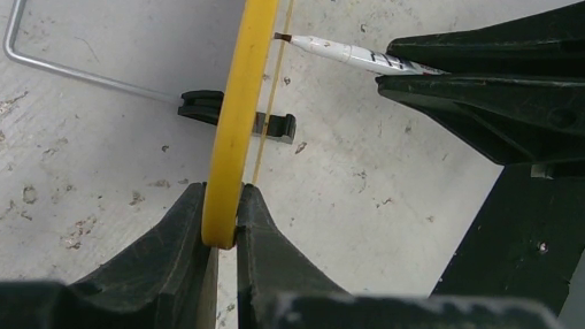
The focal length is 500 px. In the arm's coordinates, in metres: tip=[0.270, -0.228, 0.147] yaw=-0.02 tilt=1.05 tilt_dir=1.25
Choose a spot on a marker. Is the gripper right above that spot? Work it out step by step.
Marker: at (385, 64)
Where the gripper would land: (121, 191)
Gap right in the image ~ 0.102 m
Gap up in the image ~ 0.060 m
Image right, in the arm's axes = (cos(yaw), sin(yaw)) = (cos(-0.02), sin(-0.02)) = (1.000, -0.020)
Image up, in the arm's axes = (-sin(yaw), cos(yaw)) = (0.020, 1.000)
Move = gap right * image right + gap up * image up = 0.102 * (1.000, -0.020) + 0.060 * (0.020, 1.000) = (0.103, 0.058) m
Goal = tip + move = (0.270, -0.228) + (0.103, 0.058) = (0.373, -0.170) m
Distance to move = sqrt(0.103**2 + 0.058**2) = 0.118 m
Lined up (within 0.02 m)? 0.118 >= 0.02, so no
